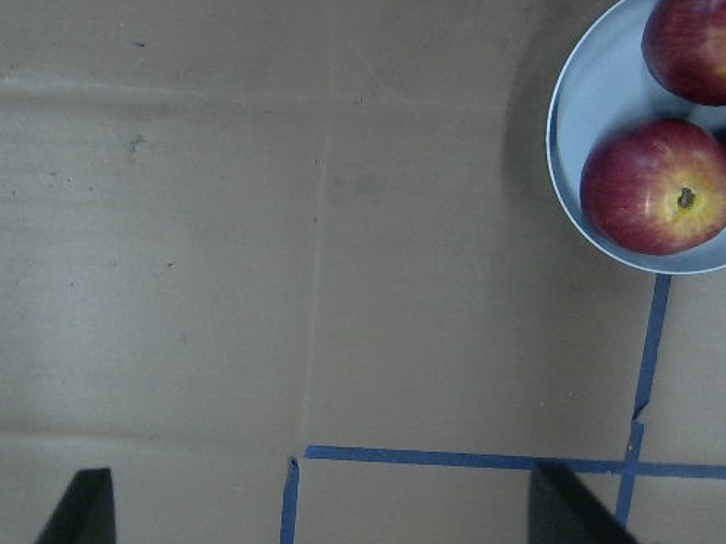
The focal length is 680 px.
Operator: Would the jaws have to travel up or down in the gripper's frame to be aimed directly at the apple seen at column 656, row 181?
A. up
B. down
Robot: A.
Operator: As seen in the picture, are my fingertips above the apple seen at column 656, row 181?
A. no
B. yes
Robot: A.
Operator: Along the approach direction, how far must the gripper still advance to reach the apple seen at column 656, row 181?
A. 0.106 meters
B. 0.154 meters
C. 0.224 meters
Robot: C.
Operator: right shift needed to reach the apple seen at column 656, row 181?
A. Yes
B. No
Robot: A.
